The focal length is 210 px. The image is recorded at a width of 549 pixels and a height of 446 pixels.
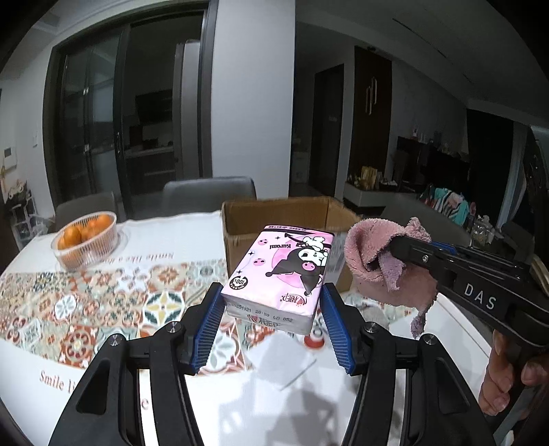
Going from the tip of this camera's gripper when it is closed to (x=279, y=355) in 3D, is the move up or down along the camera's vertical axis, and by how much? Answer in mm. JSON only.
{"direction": "down", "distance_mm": 148}

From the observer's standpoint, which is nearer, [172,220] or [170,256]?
[170,256]

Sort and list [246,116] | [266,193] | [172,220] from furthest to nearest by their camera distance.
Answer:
[266,193] → [246,116] → [172,220]

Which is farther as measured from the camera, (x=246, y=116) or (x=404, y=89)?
(x=404, y=89)

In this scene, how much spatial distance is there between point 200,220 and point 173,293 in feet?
1.12

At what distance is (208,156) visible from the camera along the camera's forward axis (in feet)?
4.56

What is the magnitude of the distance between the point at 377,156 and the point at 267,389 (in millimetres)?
3000

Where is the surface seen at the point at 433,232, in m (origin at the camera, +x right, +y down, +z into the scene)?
(0.466, -0.004, 0.478)

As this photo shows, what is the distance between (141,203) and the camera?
280.4 centimetres

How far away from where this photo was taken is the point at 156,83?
238.6cm

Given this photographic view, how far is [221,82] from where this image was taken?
1144 mm

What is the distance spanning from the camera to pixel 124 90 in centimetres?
224.5

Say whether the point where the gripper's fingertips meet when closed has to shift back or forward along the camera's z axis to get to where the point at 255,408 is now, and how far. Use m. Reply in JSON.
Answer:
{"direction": "forward", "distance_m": 0.072}

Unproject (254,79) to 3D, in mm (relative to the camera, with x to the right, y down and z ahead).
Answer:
(-124, -1077, 1184)

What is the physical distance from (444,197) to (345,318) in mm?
1489

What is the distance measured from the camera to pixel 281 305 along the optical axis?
4.06 inches

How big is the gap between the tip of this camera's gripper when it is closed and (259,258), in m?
0.02

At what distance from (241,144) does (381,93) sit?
220.2 cm

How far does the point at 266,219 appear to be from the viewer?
43.8 cm

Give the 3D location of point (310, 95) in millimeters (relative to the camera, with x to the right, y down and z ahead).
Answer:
(674, -2444, 3115)

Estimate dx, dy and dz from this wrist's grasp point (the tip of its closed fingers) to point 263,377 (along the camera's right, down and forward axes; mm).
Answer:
(-11, 167, 114)

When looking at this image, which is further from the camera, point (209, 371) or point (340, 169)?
point (340, 169)

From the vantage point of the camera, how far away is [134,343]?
0.07m

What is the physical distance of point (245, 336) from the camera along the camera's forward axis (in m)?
0.31

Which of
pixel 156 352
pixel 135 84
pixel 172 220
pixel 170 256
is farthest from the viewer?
pixel 135 84

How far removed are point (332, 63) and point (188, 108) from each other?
7.904 ft

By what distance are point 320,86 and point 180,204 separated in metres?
3.29
